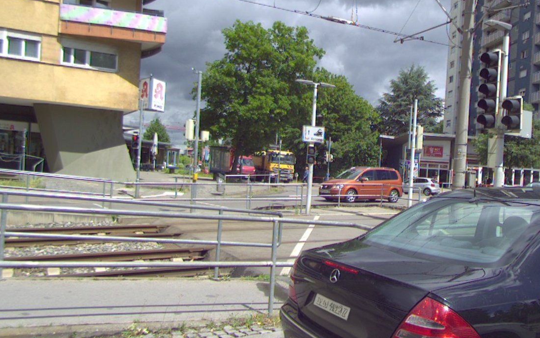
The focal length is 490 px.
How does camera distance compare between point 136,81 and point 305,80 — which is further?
point 305,80

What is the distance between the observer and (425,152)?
193 feet

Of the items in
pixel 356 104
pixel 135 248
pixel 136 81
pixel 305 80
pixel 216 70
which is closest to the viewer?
pixel 135 248

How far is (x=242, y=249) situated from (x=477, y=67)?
5264mm

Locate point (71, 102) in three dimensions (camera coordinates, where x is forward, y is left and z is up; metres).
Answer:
(25.47, 9.96, 3.18)

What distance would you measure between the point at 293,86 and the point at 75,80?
13041mm

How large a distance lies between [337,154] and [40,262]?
5434cm

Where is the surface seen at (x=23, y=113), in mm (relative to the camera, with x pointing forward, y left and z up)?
(27108, 13047, 2817)

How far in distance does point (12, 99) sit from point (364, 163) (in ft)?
138

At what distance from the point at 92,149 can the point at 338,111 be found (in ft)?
139

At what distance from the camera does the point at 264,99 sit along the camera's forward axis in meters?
29.8

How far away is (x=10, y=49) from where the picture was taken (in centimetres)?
2368

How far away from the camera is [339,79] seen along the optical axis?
66.2 m

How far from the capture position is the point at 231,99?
3079cm

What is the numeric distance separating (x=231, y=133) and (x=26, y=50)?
1485 cm

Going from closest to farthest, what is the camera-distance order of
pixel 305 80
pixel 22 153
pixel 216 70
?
pixel 22 153, pixel 216 70, pixel 305 80

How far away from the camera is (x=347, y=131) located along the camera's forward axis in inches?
2414

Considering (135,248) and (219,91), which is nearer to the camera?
(135,248)

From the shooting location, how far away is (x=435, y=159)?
2309 inches

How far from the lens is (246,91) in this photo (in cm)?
3194

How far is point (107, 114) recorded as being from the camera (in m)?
26.1

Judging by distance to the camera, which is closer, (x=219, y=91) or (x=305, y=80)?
(x=219, y=91)

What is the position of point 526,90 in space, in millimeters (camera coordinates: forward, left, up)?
(68700, -37744, 11068)
